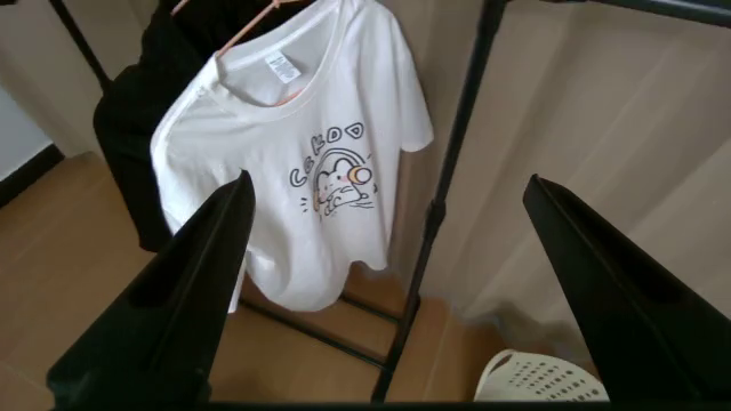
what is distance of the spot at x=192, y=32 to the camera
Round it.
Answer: About 55 centimetres
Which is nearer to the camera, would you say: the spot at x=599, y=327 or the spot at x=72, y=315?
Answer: The spot at x=599, y=327
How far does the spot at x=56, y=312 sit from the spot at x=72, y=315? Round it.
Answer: About 6 centimetres
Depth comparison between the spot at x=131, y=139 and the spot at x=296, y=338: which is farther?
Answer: The spot at x=296, y=338
